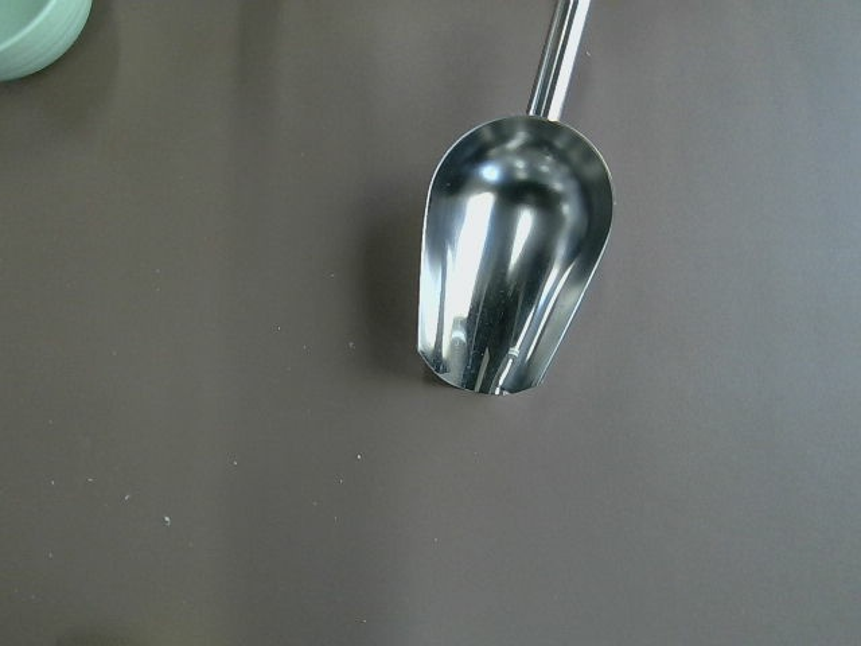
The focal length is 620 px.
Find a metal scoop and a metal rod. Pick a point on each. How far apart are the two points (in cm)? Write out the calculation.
Metal scoop: pixel (518, 209), depth ~ 34.0 cm
Metal rod: pixel (554, 70), depth ~ 32.5 cm
Difference in the image plane ~ 7.2 cm
Depth difference = 34.0 - 32.5 = 1.5 cm
Total distance = sqrt(difference in the image plane**2 + depth difference**2) = sqrt(7.2**2 + 1.5**2) = 7.4 cm
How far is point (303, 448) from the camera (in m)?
0.35
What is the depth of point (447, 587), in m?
0.34
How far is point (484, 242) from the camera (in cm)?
33.9
